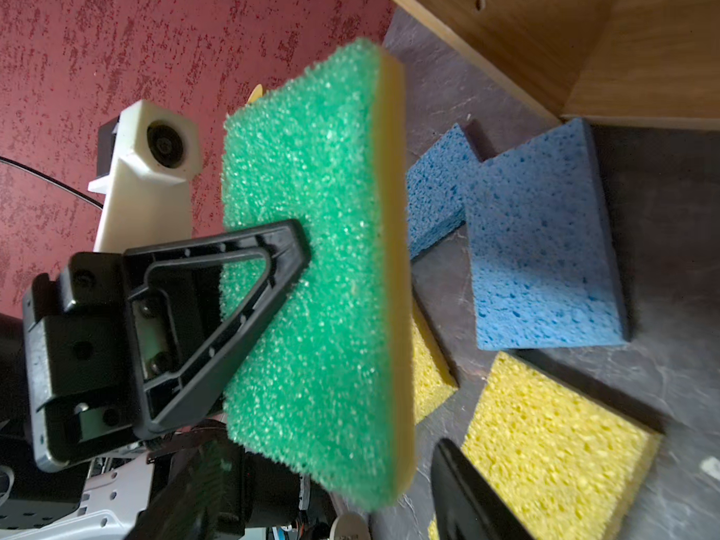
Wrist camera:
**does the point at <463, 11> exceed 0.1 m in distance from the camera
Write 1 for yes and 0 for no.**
1

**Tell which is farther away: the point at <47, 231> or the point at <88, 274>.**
Depth comparison of the point at <47, 231> and the point at <88, 274>: the farther is the point at <47, 231>.

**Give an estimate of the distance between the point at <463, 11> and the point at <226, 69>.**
The real-world distance between the point at <463, 11> and the point at <226, 69> is approximately 0.410 m.

